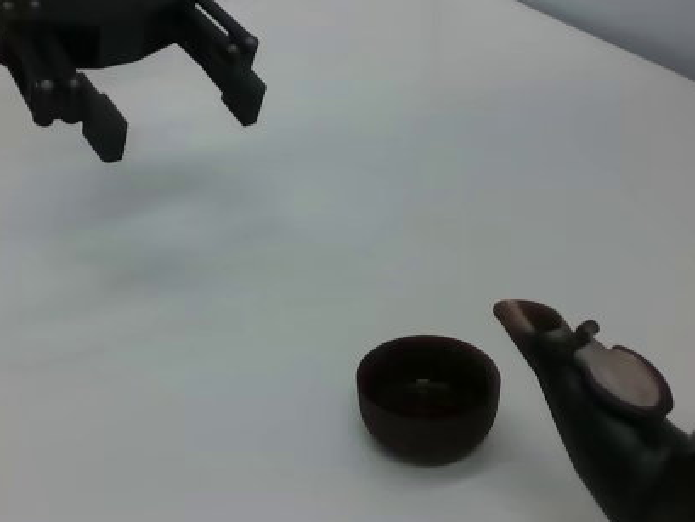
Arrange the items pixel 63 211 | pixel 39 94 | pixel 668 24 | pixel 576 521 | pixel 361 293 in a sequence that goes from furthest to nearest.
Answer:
pixel 668 24 → pixel 63 211 → pixel 361 293 → pixel 39 94 → pixel 576 521

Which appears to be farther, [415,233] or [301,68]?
[301,68]

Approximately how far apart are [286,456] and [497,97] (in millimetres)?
372

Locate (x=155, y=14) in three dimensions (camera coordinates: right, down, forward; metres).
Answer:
(-0.079, -0.102, 0.425)

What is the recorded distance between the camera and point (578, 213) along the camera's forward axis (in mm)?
536

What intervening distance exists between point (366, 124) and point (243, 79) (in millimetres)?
210

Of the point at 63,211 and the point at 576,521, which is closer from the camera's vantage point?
the point at 576,521

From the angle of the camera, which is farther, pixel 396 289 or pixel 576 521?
pixel 396 289

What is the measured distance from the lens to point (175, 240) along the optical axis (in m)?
0.515

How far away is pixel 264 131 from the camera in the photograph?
636mm

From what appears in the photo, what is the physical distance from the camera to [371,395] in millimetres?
378

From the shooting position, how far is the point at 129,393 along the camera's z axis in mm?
406

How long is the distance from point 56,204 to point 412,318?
218 mm

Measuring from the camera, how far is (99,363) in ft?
1.393

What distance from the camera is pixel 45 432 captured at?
38.5cm

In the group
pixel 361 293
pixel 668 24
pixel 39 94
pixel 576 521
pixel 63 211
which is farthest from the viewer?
pixel 668 24

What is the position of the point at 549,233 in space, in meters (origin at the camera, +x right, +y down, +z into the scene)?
(0.101, -0.014, 0.518)

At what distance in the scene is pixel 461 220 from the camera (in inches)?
20.95

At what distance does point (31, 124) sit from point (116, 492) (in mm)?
359

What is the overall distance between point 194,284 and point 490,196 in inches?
6.81

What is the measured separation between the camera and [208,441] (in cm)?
38.0

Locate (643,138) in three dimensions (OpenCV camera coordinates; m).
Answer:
(0.173, -0.072, 0.615)

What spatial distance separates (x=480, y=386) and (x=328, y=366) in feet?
0.243
